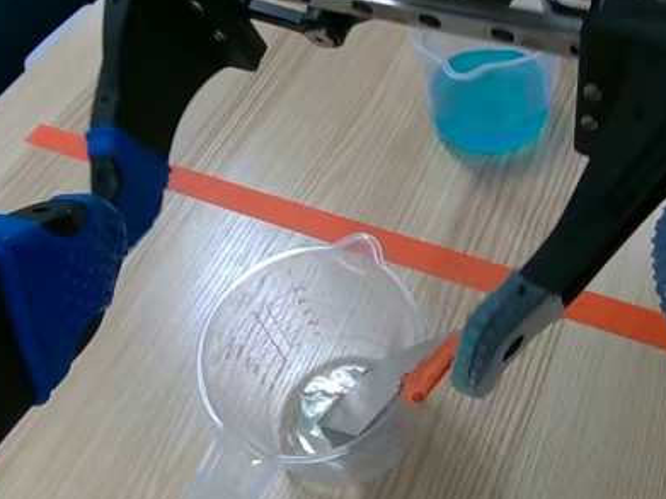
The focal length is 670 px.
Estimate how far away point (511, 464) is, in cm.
31.1
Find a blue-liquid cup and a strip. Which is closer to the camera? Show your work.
Blue-liquid cup: at (489, 89), depth ~ 37.3 cm
Strip: at (644, 326), depth ~ 33.8 cm
Compare the depths: 33.8 < 37.3
Closer: strip
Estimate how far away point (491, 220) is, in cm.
39.6
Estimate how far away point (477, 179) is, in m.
0.416
